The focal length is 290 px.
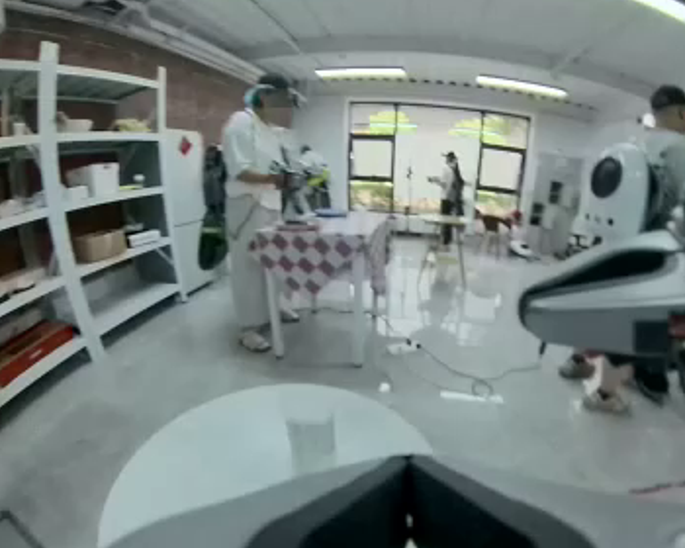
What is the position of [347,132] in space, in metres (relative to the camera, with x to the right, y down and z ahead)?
(0.034, -2.514, 5.075)

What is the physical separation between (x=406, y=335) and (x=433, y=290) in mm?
945

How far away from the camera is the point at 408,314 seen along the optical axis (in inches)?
90.75

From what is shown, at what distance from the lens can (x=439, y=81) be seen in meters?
4.47

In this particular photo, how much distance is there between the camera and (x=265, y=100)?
1680 millimetres

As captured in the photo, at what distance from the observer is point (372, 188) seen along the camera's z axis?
5.37m

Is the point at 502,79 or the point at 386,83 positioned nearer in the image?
the point at 502,79

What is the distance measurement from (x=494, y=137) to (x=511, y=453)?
526.5 cm

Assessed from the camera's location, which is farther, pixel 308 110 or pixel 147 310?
pixel 308 110

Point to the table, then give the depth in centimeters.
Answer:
(200, 470), 38.5 centimeters

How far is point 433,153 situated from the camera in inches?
196.16

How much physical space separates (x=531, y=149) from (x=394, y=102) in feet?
8.46

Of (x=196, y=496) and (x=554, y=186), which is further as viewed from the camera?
(x=554, y=186)

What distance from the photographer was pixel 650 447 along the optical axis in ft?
2.75

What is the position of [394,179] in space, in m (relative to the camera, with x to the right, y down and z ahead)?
(0.907, -1.748, 5.264)

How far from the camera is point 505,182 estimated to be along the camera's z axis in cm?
485.6

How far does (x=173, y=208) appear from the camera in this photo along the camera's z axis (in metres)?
2.45

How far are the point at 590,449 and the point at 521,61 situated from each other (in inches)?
157.83
